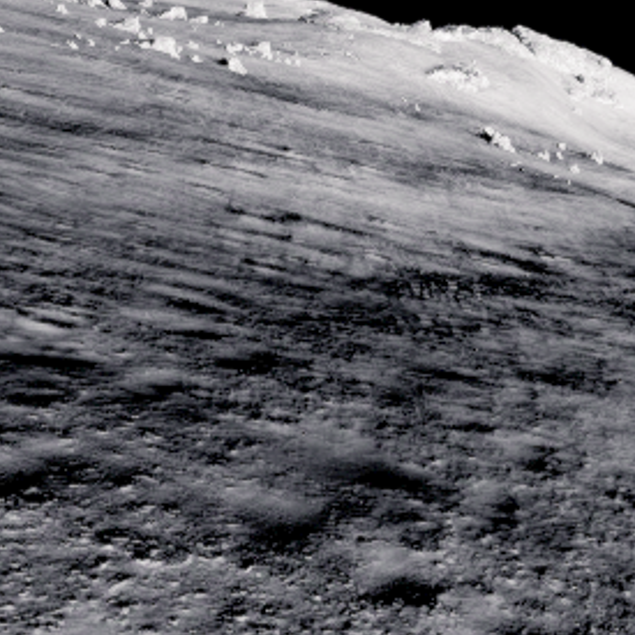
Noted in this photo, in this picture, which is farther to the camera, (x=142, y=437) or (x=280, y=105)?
(x=280, y=105)

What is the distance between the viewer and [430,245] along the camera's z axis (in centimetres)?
2182

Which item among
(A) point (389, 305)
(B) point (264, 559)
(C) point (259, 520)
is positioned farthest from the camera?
(A) point (389, 305)

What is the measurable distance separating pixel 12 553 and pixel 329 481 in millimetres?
2957

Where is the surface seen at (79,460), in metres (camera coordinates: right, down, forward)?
(-2.00, 1.23, 7.19)

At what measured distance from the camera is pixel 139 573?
5.83 meters

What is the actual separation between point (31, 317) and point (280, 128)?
2903 centimetres

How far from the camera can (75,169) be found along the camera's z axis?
1985 centimetres

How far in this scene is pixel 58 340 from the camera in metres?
9.86

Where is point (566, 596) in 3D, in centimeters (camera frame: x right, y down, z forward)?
(228, 252, 658)

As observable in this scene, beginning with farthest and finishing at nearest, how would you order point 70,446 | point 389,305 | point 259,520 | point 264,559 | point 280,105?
point 280,105 > point 389,305 > point 70,446 > point 259,520 > point 264,559

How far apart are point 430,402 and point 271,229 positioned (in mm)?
9424

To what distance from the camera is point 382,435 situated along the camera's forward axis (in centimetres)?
915

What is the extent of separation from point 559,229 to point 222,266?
21.6 m

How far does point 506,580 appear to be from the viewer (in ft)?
21.8

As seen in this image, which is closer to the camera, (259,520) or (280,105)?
(259,520)

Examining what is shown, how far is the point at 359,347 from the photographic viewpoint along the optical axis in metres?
12.2

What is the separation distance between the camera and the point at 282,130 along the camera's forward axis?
122 feet

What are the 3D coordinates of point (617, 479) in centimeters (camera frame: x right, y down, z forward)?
(397, 213, 934)

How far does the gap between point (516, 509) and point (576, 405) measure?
4.39m

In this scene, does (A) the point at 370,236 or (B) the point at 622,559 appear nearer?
(B) the point at 622,559

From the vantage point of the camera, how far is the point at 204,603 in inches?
222

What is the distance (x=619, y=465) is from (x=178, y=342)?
20.6 feet
